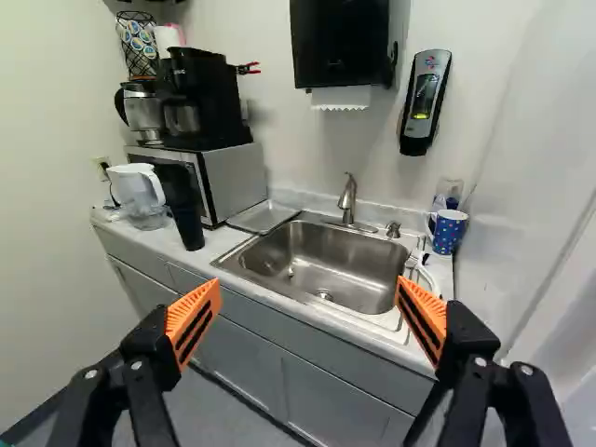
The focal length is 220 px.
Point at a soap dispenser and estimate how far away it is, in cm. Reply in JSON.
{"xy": [426, 101], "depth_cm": 66.1}
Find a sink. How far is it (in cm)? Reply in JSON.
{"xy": [326, 265], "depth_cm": 99.5}
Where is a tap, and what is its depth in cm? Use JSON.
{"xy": [346, 197], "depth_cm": 87.9}
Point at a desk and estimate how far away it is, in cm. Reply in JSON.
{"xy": [224, 244], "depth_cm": 83.9}
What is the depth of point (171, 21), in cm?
103.9
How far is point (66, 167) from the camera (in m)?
0.912
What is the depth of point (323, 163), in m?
0.998
